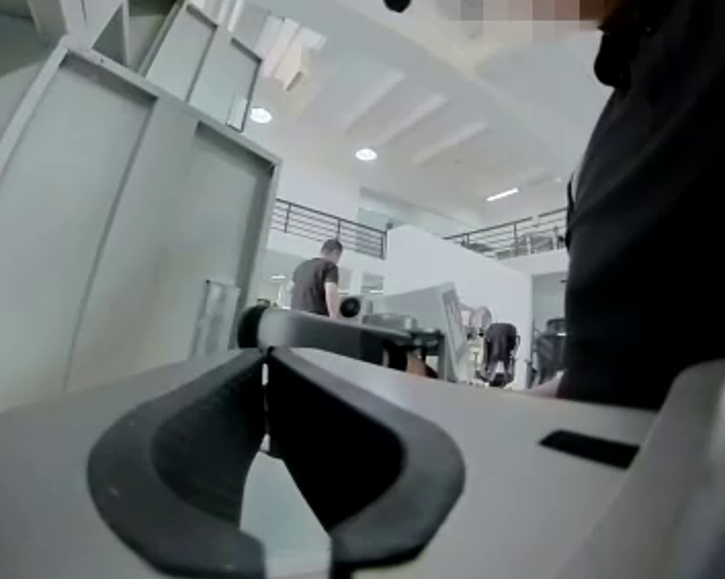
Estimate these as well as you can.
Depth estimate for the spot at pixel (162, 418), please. about 2.5 inches
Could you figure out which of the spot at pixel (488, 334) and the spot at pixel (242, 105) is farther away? the spot at pixel (488, 334)
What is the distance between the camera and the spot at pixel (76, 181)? about 6.2 inches
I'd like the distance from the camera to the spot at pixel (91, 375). about 7.2 inches
